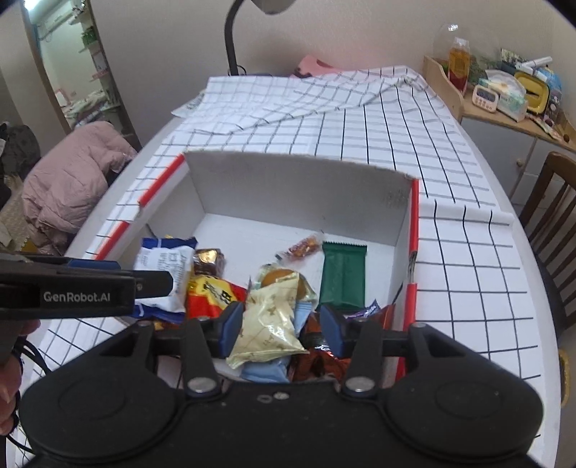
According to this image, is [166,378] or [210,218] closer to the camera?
[166,378]

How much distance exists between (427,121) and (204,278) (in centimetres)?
58.7

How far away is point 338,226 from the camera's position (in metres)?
0.327

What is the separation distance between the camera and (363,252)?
0.309 m

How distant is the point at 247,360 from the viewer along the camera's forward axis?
7.74 inches

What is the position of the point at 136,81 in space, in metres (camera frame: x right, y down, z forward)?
(-0.633, -0.716, 0.884)

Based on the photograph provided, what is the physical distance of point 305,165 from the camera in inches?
10.92

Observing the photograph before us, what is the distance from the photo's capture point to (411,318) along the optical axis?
0.154 m

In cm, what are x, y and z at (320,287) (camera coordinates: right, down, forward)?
(4.4, 4.7, 29.7)

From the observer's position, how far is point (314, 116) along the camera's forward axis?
564mm

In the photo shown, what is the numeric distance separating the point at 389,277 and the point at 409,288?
0.128m

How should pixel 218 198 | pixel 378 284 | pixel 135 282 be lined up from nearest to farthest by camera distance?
pixel 135 282 → pixel 378 284 → pixel 218 198

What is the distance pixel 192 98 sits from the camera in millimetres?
942

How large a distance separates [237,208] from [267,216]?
4.4 centimetres

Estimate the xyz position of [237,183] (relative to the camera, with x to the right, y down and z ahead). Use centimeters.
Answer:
(-5.6, -7.8, 32.9)

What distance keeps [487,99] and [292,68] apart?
66.3 cm

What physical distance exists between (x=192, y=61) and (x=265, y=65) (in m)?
0.290

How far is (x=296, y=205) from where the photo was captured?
0.324 m

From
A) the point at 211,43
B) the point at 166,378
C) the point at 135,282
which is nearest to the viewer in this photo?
the point at 135,282

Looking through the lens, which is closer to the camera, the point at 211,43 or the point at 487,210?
the point at 487,210

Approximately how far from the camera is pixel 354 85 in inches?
24.34

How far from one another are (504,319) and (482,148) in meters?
0.569

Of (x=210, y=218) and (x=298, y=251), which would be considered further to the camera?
(x=210, y=218)
